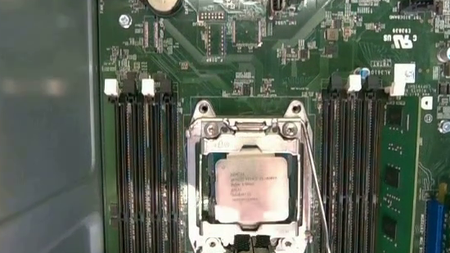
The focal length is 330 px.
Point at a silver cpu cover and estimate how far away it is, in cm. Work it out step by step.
Location: (248, 164)
Edges: (188, 183), (310, 183)
Apparent size = 310 - 188 = 122 px
Physical size ~ 7.4 cm
Distance = focal length * physical size / apparent size = 330 * 7.4 / 122 = 20.0 cm
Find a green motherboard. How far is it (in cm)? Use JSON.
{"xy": [379, 46], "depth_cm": 19.5}
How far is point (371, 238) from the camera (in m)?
0.199
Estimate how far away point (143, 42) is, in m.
0.194
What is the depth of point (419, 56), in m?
0.196
